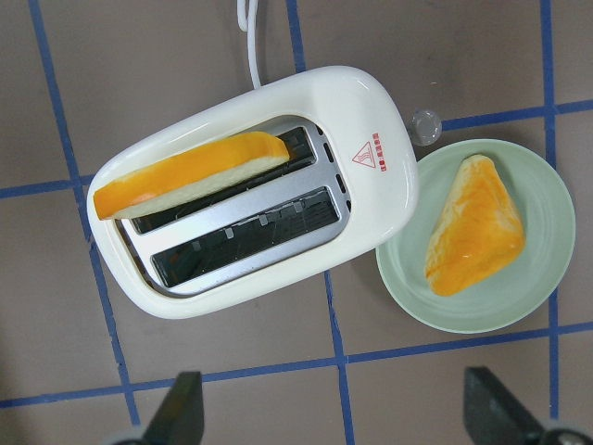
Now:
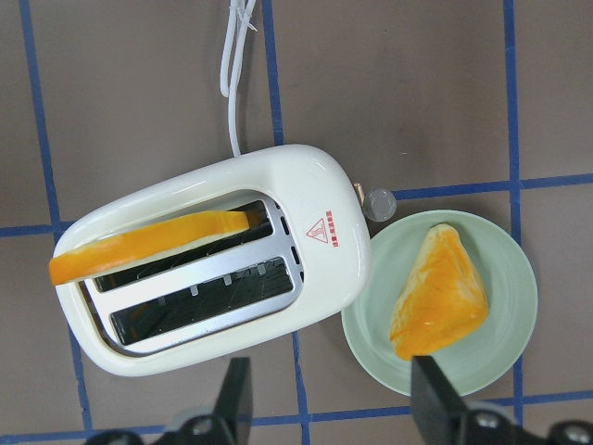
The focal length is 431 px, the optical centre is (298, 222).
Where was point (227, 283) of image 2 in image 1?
[263, 223]
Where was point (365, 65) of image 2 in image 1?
out of view
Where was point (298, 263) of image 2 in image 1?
[344, 192]
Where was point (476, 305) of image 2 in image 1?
[515, 234]
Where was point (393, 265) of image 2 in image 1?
[425, 201]
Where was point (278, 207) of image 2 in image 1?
[321, 132]
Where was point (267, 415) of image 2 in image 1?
[303, 359]
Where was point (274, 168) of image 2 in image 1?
[316, 90]
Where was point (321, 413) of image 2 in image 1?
[357, 353]
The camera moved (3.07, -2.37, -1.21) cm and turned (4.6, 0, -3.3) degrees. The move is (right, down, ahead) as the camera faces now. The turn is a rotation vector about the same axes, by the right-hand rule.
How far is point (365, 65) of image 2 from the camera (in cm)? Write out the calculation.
Match in image 1: out of view, so can't triangulate
Depth ≈ 43.1 cm
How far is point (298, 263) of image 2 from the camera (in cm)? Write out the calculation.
Match in image 1: (344, 192)
Lens distortion: small
Corrected for the turn = (344, 192) rotated by (-4.6, 0, 3.3) degrees = (345, 229)
Shift in x = 345 - 298 = 47 px
Pixels from centre = 345 - 298 = 47 px
Depth = (focal length × move right - pixels from centre × move ahead) / shift = (431 × 3.07 - 47 × (-1.21)) / 47 = (1323.17 - (-56.87)) / 47 = 1380.04 / 47 = 29.4 cm
